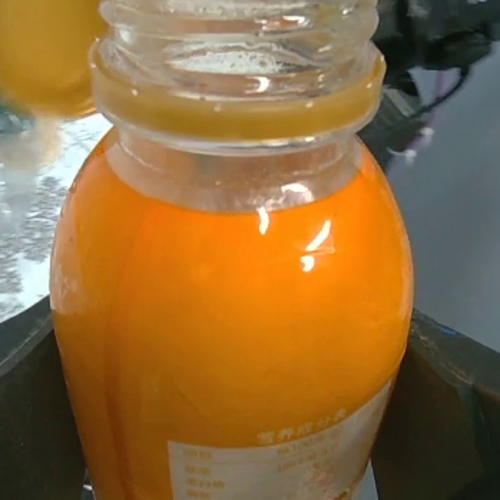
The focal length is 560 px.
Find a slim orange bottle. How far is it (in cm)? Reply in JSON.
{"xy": [234, 275], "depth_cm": 7.6}
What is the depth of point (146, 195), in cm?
8.1
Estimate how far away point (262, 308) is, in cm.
7.6
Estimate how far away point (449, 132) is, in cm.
56.4
